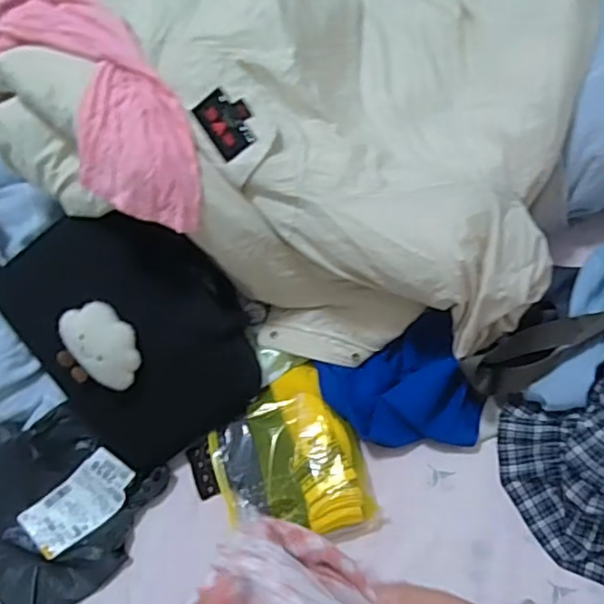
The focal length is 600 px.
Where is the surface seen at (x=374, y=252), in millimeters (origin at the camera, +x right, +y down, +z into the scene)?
(88, -47, 706)

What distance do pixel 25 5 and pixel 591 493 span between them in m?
0.86

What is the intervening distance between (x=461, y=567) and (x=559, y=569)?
0.13 m

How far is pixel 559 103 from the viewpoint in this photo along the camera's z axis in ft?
2.48

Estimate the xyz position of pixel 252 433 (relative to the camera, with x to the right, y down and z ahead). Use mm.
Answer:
(-61, 182, 793)

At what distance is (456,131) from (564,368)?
0.33m

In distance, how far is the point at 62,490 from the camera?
32.44 inches

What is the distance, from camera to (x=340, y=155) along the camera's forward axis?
2.388ft

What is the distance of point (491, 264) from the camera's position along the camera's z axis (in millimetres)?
710

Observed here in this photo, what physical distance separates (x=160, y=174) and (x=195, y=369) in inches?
9.46

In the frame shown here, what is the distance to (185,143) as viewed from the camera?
723mm

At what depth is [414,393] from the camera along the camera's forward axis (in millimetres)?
797

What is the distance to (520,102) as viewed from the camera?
770 millimetres

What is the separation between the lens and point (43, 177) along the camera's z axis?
812mm

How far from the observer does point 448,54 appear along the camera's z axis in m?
0.84

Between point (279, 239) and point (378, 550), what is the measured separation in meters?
0.41

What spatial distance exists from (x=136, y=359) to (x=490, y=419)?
471mm

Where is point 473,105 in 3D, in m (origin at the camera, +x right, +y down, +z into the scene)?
(0.221, -0.231, 0.793)
